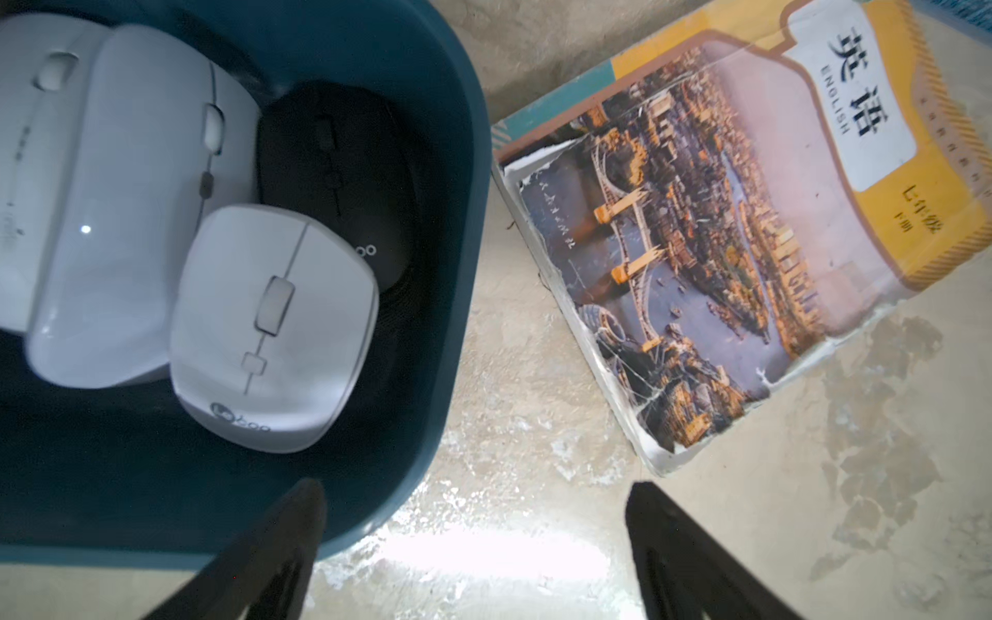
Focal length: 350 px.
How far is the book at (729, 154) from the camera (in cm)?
17.7
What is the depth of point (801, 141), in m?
0.185
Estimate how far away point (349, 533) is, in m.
0.103
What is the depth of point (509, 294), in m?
0.174
